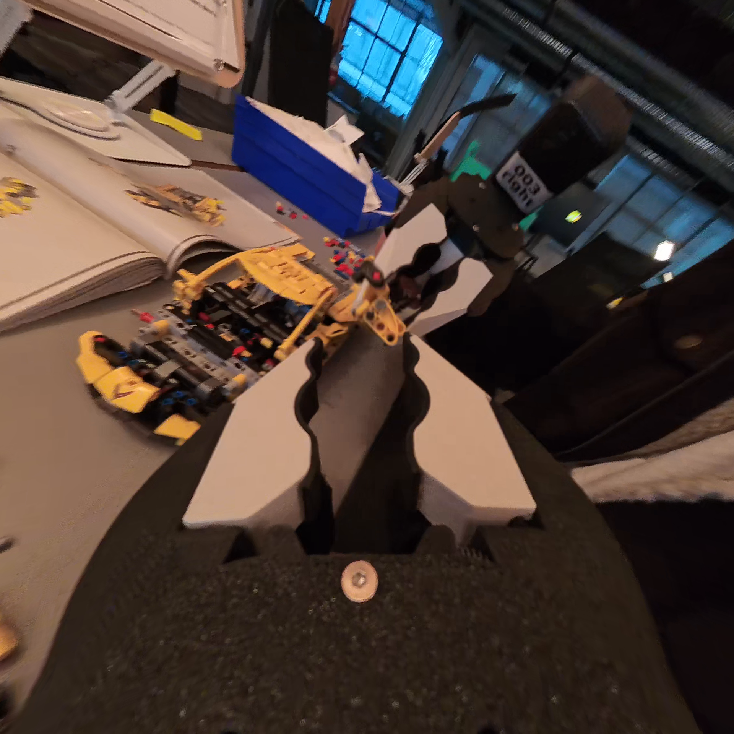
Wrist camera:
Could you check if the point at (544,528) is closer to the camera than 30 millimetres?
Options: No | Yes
No
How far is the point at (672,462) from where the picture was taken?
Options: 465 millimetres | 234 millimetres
234 millimetres
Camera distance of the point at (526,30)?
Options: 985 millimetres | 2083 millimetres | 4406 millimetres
4406 millimetres
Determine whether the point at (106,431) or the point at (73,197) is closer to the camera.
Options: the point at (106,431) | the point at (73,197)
the point at (106,431)
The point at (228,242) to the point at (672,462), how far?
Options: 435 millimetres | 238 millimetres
435 millimetres
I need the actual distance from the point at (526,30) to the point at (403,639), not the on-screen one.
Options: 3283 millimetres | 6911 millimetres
6911 millimetres
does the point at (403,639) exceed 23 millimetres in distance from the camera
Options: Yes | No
Yes
